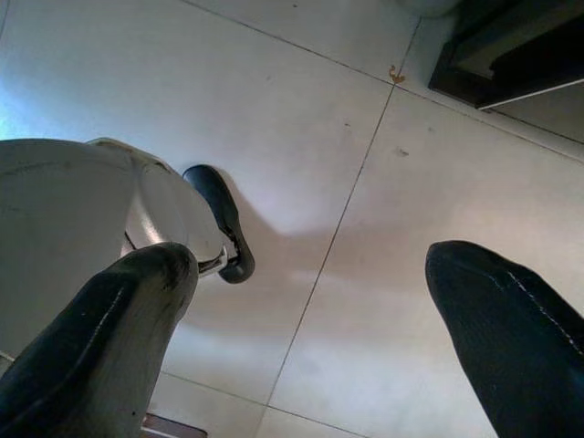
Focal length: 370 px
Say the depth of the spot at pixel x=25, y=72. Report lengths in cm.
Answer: Its depth is about 54.9 centimeters.
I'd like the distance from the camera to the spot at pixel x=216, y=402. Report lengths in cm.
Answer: Somewhere near 65.0 centimeters.
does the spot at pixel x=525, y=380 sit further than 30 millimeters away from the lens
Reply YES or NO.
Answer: YES
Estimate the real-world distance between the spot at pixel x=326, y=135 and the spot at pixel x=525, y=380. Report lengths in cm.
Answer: 52.7 centimeters
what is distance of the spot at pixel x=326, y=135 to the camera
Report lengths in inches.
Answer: It's about 22.5 inches away.
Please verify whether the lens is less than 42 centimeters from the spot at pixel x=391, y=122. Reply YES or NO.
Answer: NO
